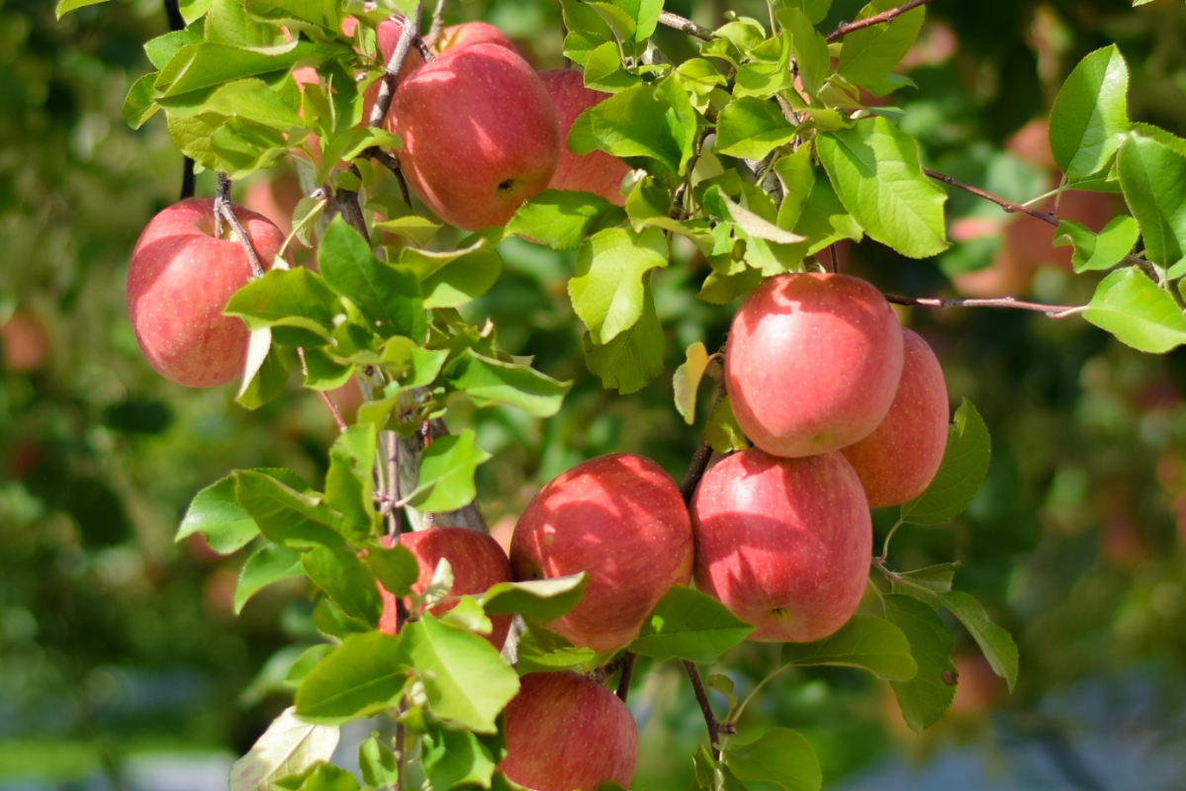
(1) Find the depth of the green leaf seen at (231, 65). Round it.
Solution: Close to 28 inches.
(2) Find the depth of the apple seen at (606, 543). Round it.
Solution: Close to 30 inches.
(3) Find the depth of the apple stem seen at (233, 224). Round it.
Solution: Close to 31 inches.
(4) Find the depth of the brown branch seen at (1032, 213). Round it.
Solution: Close to 30 inches.
(5) Find the depth of the surface at (922, 200). Round it.
Solution: Close to 28 inches.
